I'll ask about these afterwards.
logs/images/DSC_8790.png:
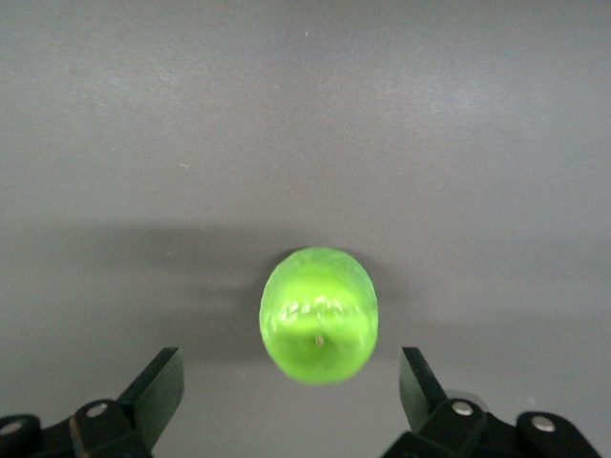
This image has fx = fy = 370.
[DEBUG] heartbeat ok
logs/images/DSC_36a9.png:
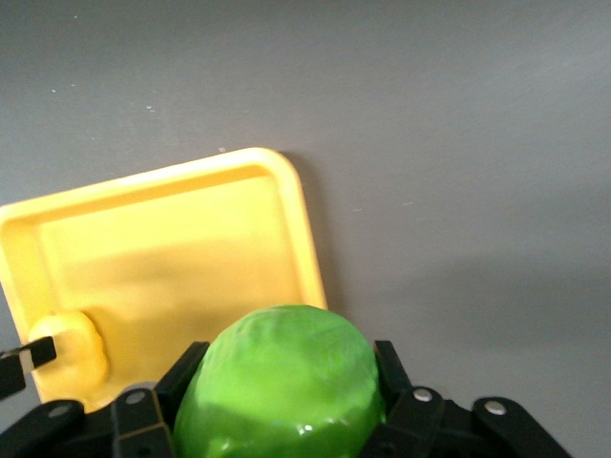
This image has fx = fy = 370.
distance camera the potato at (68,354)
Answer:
35.9 centimeters.
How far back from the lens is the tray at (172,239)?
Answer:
36.0 centimeters.
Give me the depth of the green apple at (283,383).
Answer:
10.4 centimeters.
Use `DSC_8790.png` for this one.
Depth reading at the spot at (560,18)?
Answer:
23.1 centimeters.
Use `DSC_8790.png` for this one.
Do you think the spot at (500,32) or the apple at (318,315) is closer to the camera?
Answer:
The apple at (318,315).
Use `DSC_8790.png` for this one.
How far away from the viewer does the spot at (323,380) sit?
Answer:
18.7 centimeters.
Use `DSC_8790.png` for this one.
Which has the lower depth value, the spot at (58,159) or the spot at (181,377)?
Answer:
The spot at (181,377).
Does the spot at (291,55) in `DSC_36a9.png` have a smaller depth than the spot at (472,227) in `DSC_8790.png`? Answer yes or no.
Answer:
No.
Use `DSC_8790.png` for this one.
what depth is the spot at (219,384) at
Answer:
27.6 centimeters.
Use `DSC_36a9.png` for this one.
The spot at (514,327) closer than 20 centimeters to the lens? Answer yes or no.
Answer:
No.
